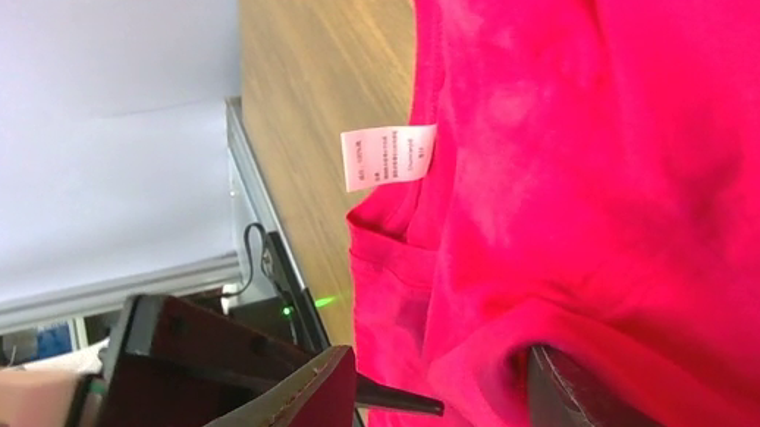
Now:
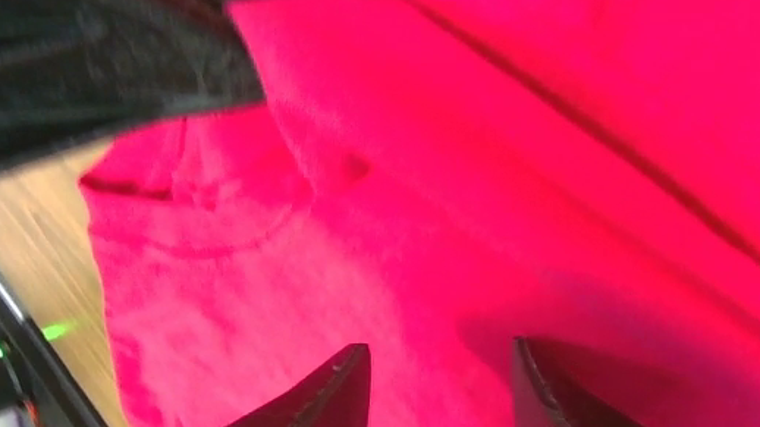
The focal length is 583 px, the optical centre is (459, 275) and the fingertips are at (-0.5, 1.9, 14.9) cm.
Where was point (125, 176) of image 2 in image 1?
[375, 218]
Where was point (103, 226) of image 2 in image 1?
[359, 250]
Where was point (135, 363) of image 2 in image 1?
[370, 349]
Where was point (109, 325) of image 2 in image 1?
[355, 316]
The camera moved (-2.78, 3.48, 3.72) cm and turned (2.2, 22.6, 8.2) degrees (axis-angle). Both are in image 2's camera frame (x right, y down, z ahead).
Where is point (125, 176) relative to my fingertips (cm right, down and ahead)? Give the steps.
Same point in image 1: (375, 218)
Lens distortion: small
Corrected for the turn = (375, 218) rotated by (-2.2, -22.6, -8.2) degrees = (106, 266)
Shift in y = 266 - 176 = 90 px
Pixels from centre = 266 - 275 = -9 px
Depth = (focal length * move down - pixels from centre * move ahead) / shift = (583 * 3.48 - (-9) * 3.72) / 90 = (2028.84 - (-33.48)) / 90 = 2062.32 / 90 = 22.9 cm
Right of the camera: about -13.3 cm
Down from the camera: about -3.9 cm
Offset = (right, down, depth) - fingertips = (-13.3, -3.9, 22.9) - (-0.5, 1.9, 14.9) = (-12.8, -5.8, 8.0) cm
Between the fingers? no
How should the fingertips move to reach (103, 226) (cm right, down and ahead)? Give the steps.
Same point in image 1: (359, 250)
Lens distortion: small
Corrected for the turn = (359, 250) rotated by (-2.2, -22.6, -8.2) degrees = (89, 306)
Shift in y = 306 - 226 = 80 px
Pixels from centre = 306 - 275 = 31 px
Depth = (focal length * move down - pixels from centre * move ahead) / shift = (583 * 3.48 - 31 * 3.72) / 80 = (2028.84 - 115.32) / 80 = 1913.52 / 80 = 23.9 cm
Right of the camera: about -14.8 cm
Down from the camera: about -2.1 cm
Offset = (right, down, depth) - fingertips = (-14.8, -2.1, 23.9) - (-0.5, 1.9, 14.9) = (-14.3, -4.0, 9.0) cm
Between the fingers? no
